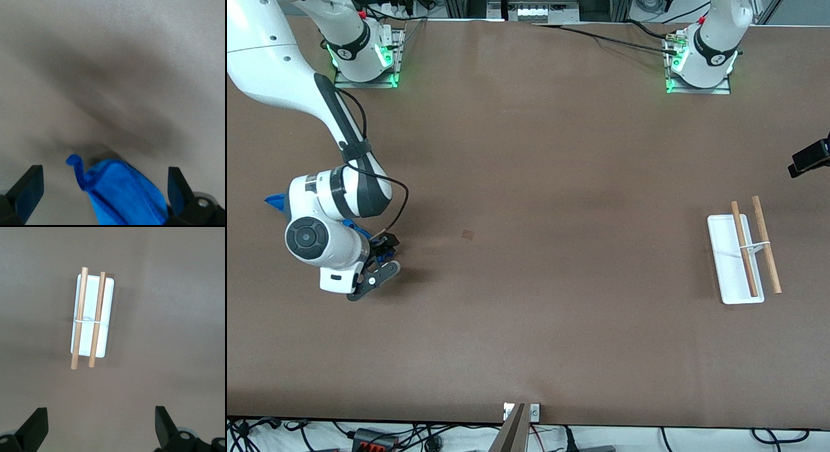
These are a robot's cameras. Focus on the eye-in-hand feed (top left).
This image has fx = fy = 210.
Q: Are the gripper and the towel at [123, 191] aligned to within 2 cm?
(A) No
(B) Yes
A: A
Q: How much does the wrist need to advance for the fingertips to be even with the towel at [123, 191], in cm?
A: 2.7 cm.
